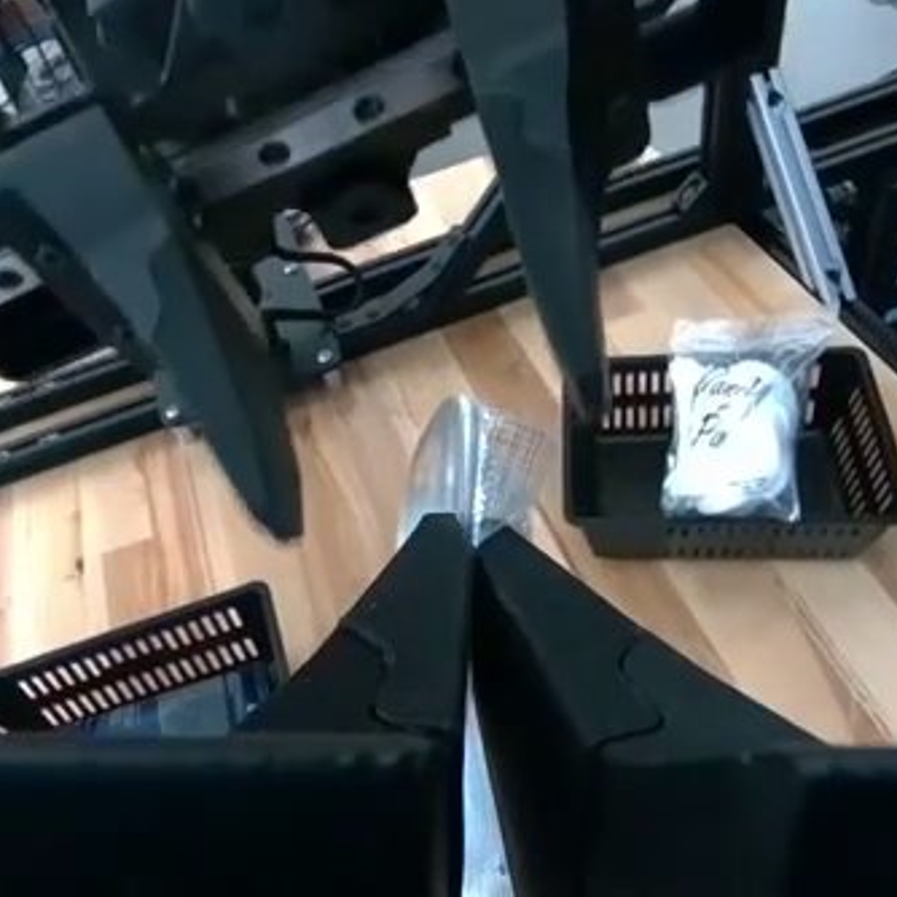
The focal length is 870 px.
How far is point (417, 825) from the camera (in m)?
0.035
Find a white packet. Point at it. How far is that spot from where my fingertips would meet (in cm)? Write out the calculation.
Where the fingertips would meet: at (462, 573), depth: about 11.0 cm
White packet: at (742, 363), depth: about 43.9 cm
Forward = object depth - fingertip depth = 43.9 - 11.0 = 32.9 cm
Right of the fingertips: about 17.2 cm
Down from the fingertips: about -4.8 cm
Straight-line distance = sqrt(forward^2 + right^2 + down^2) = sqrt(32.9^2 + 17.2^2 + (-4.8)^2) = 37.4 cm
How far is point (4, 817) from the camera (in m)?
0.035
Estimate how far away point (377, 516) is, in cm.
51.5
